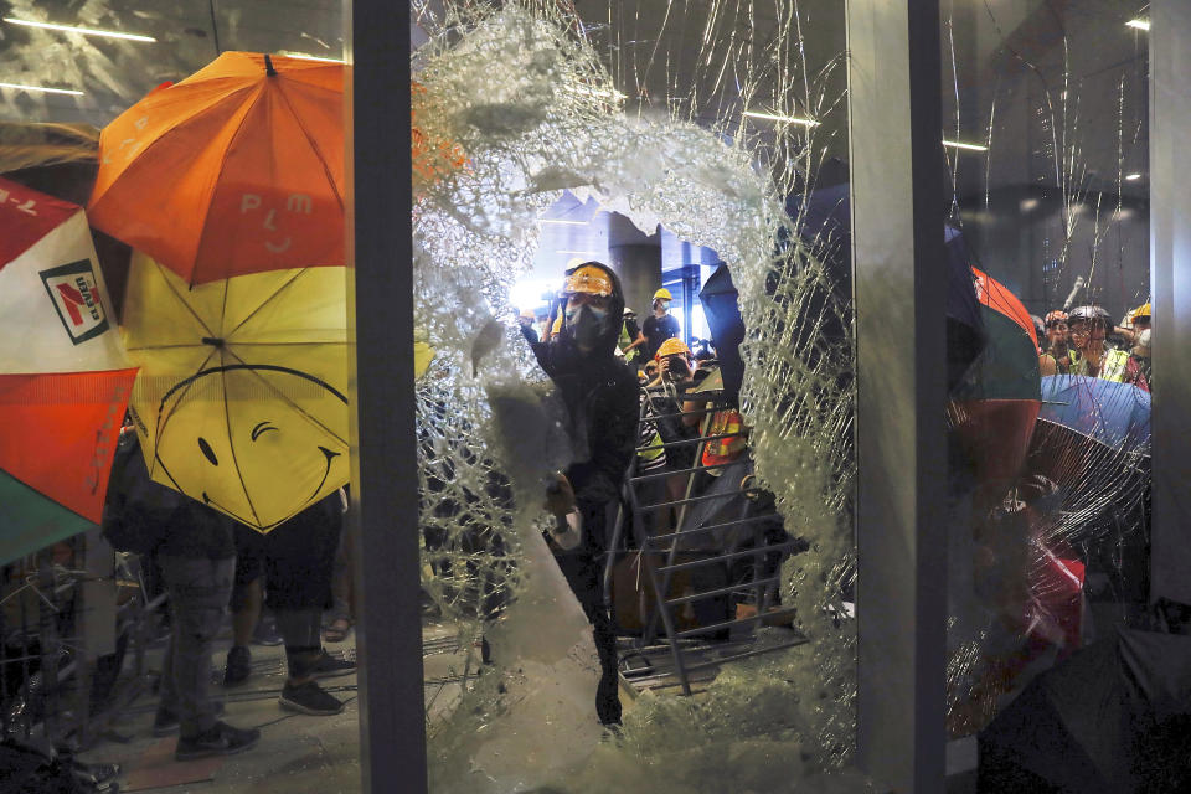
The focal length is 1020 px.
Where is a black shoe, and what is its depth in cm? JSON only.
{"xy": [216, 742], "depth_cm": 326.0}
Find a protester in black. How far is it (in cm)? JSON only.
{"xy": [593, 448], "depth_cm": 370.5}
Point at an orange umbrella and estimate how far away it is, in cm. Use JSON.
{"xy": [231, 169], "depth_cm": 318.7}
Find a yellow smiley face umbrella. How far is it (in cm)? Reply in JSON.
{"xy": [241, 387], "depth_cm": 320.9}
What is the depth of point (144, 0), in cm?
314.4
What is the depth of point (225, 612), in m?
3.262
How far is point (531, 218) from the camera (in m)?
3.508
